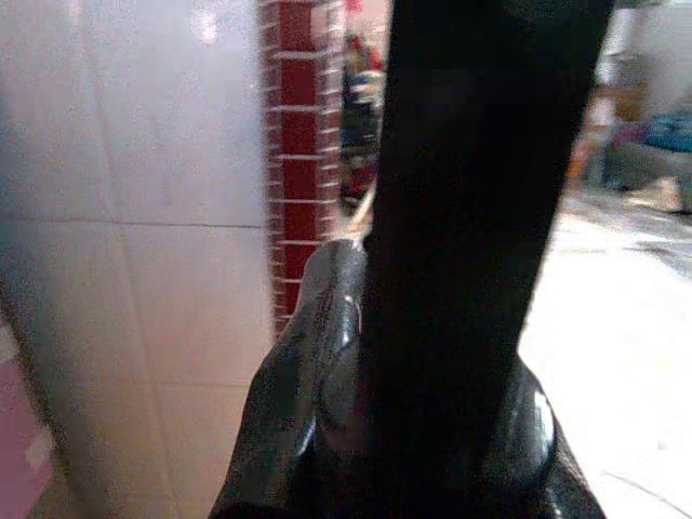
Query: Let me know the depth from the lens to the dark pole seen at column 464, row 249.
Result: 0.055 m
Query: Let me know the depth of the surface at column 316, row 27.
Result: 0.413 m
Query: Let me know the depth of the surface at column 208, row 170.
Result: 0.484 m
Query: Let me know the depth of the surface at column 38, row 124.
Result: 0.467 m
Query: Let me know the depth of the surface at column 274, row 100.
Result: 0.446 m
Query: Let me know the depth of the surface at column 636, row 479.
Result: 1.076 m
